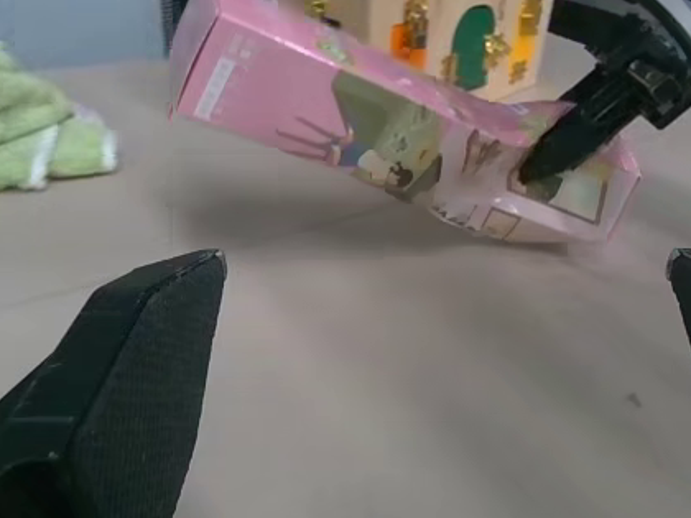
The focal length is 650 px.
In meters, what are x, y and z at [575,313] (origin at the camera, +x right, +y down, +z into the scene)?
(0.117, 0.028, 0.328)

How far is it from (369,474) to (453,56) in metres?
0.39

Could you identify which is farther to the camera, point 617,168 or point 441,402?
point 617,168

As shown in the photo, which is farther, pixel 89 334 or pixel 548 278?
pixel 548 278

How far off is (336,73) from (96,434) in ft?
0.77

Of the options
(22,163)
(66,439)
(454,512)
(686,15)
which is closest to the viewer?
(66,439)

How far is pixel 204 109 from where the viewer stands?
0.898 feet

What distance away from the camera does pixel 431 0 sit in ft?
1.59

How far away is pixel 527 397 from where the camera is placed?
270 millimetres

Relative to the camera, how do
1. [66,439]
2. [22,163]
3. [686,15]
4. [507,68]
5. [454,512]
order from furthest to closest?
1. [507,68]
2. [22,163]
3. [686,15]
4. [454,512]
5. [66,439]

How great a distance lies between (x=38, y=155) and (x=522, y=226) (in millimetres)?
309

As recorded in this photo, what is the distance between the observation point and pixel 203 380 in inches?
3.77

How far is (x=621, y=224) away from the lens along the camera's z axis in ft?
1.35

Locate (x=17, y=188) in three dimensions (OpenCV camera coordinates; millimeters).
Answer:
(-210, -46, 427)

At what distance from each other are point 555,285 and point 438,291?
6.6 centimetres

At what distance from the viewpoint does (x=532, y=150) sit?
0.33m

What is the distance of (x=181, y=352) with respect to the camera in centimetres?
8.5

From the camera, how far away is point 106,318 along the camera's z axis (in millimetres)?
74

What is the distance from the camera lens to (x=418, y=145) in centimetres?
31.0

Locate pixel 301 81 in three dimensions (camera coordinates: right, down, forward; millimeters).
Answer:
(-18, -76, 276)

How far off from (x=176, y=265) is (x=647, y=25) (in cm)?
28.4

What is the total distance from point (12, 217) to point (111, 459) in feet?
1.24

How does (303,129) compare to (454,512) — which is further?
(303,129)
